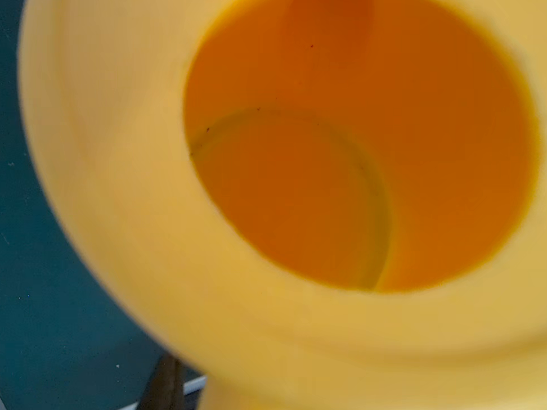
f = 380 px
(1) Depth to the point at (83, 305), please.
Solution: approx. 34.5 cm
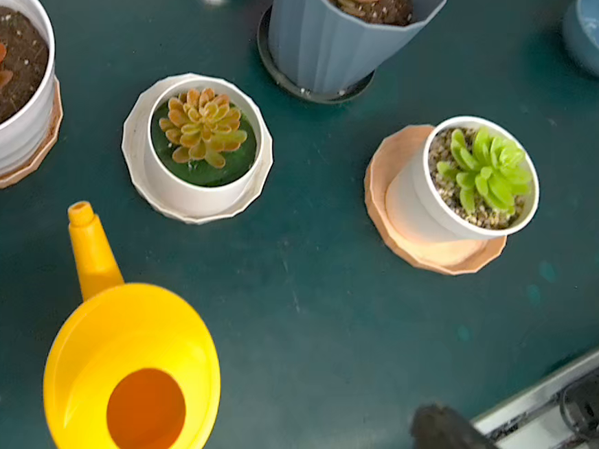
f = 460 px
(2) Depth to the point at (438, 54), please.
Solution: approx. 54.6 cm
